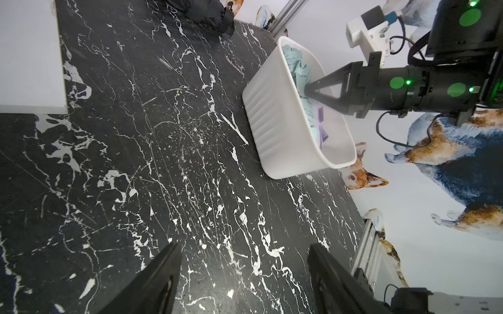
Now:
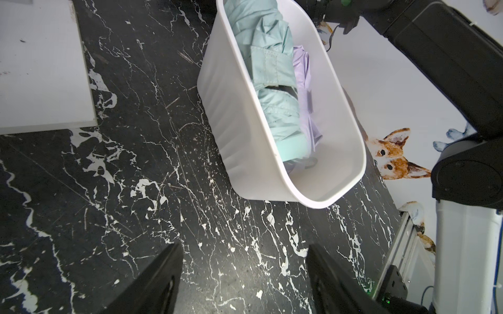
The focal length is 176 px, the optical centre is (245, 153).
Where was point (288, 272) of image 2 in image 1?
[259, 272]
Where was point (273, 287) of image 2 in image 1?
[244, 286]
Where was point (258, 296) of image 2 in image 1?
[230, 295]
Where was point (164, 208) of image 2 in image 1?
[133, 201]
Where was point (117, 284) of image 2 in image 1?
[73, 278]
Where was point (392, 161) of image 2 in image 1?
[354, 172]
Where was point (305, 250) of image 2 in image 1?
[277, 250]
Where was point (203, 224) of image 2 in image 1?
[174, 220]
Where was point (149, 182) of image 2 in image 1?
[119, 174]
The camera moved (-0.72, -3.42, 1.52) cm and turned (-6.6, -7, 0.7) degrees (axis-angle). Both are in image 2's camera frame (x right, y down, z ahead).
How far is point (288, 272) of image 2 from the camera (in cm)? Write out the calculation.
Match in image 1: (259, 272)
Lens distortion: small, but non-square pixels can throw off triangulation
Depth by eye ≈ 28.4 cm
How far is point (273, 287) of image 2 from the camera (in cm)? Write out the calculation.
Match in image 1: (244, 286)
Lens distortion: small, but non-square pixels can throw off triangulation
Depth by eye ≈ 26.5 cm
